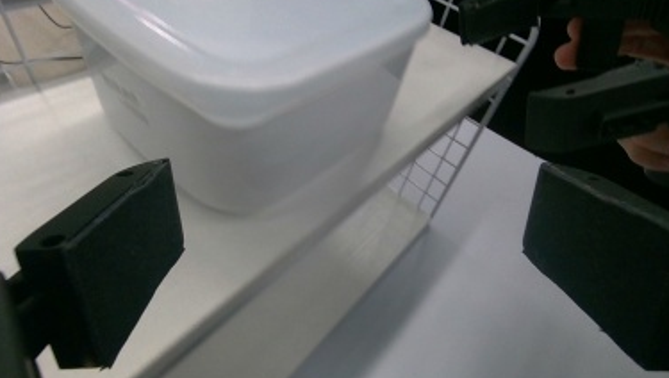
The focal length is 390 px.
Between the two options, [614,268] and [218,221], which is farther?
[218,221]

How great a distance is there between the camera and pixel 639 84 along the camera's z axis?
12.7 centimetres

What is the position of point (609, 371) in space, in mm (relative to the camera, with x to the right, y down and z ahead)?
(249, 166, 354)

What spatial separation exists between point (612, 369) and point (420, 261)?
0.638ft

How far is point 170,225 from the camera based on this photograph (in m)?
0.083

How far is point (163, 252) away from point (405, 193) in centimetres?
39.9

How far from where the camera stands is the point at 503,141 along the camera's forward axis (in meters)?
0.565

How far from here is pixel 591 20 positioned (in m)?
0.194

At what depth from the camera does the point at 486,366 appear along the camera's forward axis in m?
0.338

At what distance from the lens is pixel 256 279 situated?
138 millimetres

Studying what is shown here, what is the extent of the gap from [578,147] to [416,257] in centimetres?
28.0

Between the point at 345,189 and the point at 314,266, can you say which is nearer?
the point at 345,189

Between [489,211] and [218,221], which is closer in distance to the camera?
[218,221]

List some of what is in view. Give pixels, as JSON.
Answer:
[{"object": "container", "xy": [252, 81]}]

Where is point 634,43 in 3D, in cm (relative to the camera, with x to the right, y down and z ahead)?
(15.2, -7.4, 19.8)

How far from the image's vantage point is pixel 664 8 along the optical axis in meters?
0.166

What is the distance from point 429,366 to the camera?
33.0 cm

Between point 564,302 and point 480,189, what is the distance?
0.155m
